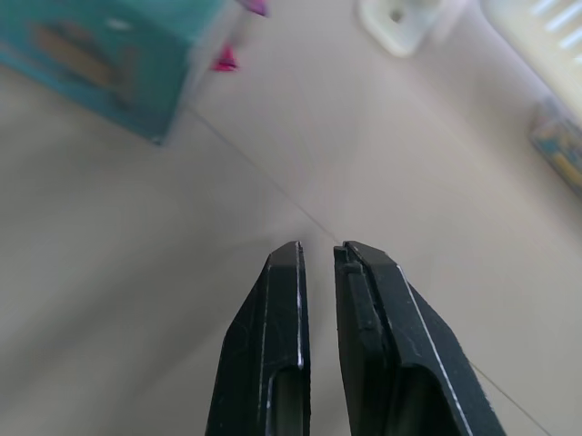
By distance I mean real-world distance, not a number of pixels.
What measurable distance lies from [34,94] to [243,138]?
0.205ft

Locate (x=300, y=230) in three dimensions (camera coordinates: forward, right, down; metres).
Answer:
(0.123, 0.005, 0.004)

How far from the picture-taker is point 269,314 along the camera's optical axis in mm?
63

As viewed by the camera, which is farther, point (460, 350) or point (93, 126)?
point (93, 126)

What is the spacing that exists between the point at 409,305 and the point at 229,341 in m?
0.033

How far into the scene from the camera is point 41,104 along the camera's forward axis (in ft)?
0.326

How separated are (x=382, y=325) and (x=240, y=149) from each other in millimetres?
82

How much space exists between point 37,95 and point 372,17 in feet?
0.545

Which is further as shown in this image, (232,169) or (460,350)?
(232,169)

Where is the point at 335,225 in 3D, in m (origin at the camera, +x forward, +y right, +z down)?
(0.129, 0.018, 0.003)

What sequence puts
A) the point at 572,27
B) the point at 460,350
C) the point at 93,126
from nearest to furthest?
the point at 460,350, the point at 93,126, the point at 572,27

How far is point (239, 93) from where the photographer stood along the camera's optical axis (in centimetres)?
13.2

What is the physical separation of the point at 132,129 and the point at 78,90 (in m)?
0.017

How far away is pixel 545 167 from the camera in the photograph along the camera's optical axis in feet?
0.743

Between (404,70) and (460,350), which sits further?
(404,70)

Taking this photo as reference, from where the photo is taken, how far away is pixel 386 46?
191 mm

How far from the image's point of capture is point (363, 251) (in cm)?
8.3

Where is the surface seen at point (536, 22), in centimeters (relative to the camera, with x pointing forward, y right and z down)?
(16.8, 12.0, -9.4)

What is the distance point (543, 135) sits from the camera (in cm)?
22.8

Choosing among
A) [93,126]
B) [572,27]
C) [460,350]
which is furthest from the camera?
[572,27]

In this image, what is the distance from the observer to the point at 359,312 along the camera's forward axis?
0.064 m

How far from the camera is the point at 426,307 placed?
65mm
